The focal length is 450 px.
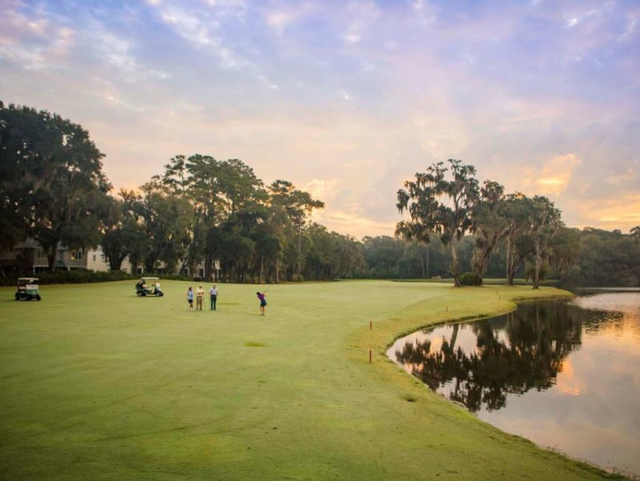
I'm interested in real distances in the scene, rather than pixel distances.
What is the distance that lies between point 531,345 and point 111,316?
78.7ft

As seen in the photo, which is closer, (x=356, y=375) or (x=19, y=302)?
(x=356, y=375)

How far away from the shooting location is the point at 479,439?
371 inches

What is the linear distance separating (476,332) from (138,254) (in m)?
52.6

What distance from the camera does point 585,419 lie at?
1251cm

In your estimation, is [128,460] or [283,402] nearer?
[128,460]

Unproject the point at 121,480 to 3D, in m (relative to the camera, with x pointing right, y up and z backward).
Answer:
(-2.96, -3.58, -6.77)

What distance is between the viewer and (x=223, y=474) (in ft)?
22.8

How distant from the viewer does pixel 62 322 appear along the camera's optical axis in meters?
23.4

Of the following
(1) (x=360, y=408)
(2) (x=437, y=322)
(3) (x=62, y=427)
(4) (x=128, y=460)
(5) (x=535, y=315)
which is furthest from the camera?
(5) (x=535, y=315)

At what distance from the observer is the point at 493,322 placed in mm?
34233

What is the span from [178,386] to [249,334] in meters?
8.85

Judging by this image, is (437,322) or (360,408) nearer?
(360,408)

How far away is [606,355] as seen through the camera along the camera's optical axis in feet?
71.0

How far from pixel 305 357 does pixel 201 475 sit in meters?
9.51

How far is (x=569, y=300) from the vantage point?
55.0 metres

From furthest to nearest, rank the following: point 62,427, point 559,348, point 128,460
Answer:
point 559,348 > point 62,427 > point 128,460

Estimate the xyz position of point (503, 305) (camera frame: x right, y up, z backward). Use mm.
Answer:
(18527, -6561, -44417)

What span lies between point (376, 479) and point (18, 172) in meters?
50.1

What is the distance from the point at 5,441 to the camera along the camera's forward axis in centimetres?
813

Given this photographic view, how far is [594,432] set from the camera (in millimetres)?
11558

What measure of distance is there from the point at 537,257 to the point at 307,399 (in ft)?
225

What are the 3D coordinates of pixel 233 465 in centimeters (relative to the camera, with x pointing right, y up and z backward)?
(-140, -365, -730)
